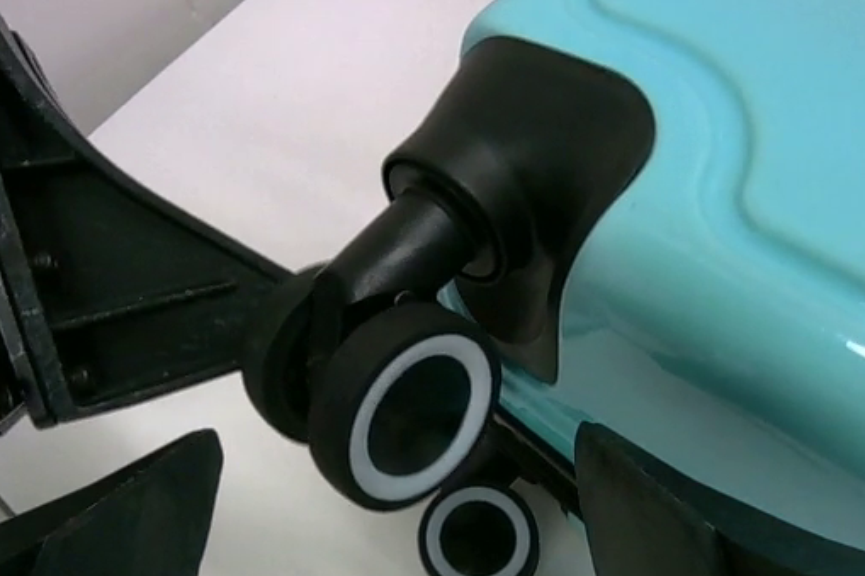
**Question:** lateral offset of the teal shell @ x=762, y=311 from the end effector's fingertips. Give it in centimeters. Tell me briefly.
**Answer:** Maybe 7.3 centimetres right.

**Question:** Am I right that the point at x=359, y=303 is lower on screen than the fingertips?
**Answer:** No.

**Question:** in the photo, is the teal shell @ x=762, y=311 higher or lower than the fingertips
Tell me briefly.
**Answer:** In the photo, the teal shell @ x=762, y=311 appears higher than the fingertips.

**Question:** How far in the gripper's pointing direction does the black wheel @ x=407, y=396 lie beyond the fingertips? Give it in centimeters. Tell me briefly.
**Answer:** 1.8 centimetres from the fingertips.

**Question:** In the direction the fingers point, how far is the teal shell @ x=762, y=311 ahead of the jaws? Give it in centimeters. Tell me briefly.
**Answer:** Looks like 1.0 centimetres.

